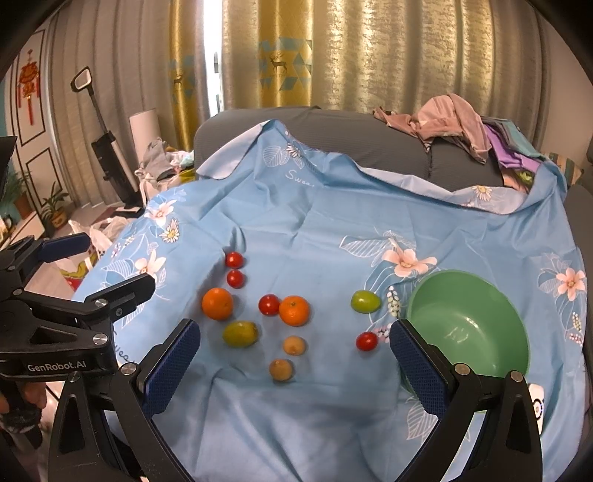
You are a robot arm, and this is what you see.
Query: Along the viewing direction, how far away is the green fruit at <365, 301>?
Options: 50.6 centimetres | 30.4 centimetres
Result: 30.4 centimetres
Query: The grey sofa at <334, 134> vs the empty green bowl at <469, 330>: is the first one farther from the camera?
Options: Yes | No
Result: Yes
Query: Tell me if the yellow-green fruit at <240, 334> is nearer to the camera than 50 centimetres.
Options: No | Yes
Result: Yes
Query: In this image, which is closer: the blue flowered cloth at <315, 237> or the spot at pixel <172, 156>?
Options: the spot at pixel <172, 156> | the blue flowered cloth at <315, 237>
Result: the blue flowered cloth at <315, 237>
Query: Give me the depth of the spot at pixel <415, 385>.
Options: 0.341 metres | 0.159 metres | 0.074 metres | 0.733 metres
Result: 0.074 metres
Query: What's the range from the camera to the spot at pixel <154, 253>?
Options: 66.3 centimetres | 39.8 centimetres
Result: 39.8 centimetres
